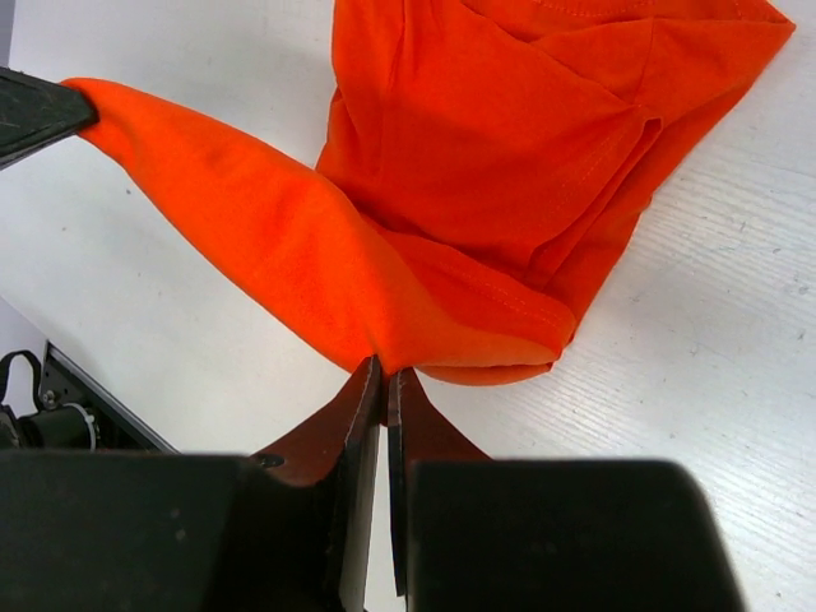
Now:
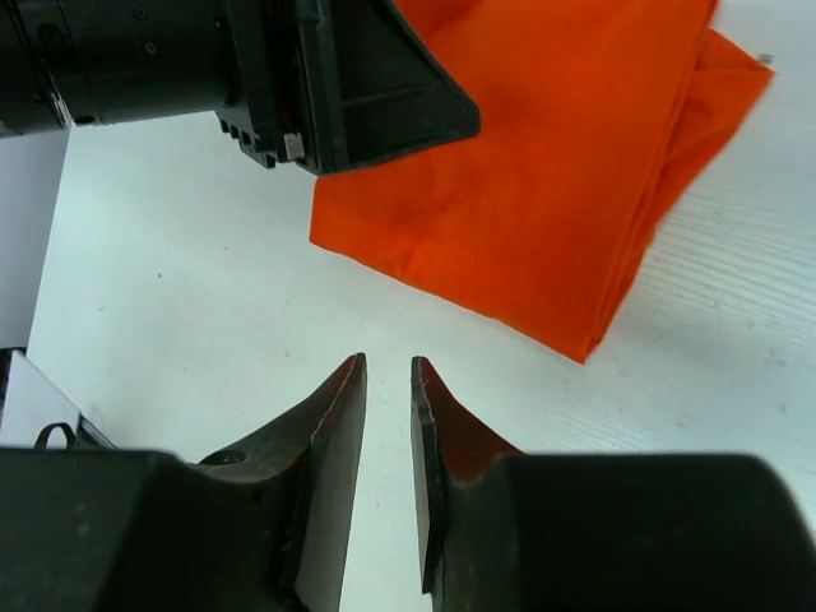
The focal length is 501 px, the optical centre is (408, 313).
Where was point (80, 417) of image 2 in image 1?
[48, 344]
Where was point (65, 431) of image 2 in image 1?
[29, 359]
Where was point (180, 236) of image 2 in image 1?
hidden
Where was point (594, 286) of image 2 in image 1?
[615, 205]
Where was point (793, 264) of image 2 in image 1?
out of view
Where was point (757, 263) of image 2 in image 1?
[791, 183]
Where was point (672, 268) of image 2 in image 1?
[698, 188]
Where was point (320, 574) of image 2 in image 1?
on the gripper
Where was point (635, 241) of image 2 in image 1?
[663, 157]
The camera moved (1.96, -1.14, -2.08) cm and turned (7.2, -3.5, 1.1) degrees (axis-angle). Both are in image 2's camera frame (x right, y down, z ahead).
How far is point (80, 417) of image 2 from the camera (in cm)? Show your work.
In image 1: (48, 344)
Lens distortion: small
Without the rotation = (48, 344) rotated by (-7.2, 3.5, -1.1) degrees = (88, 412)
Parallax in x = 88 - 80 = 8 px, too small to triangulate
Depth ≈ 60.8 cm
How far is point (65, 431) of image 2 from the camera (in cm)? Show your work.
In image 1: (29, 359)
Lens distortion: small
Without the rotation = (29, 359) rotated by (-7.2, 3.5, -1.1) degrees = (70, 427)
Parallax in x = 70 - 65 = 5 px, too small to triangulate
Depth ≈ 60.6 cm
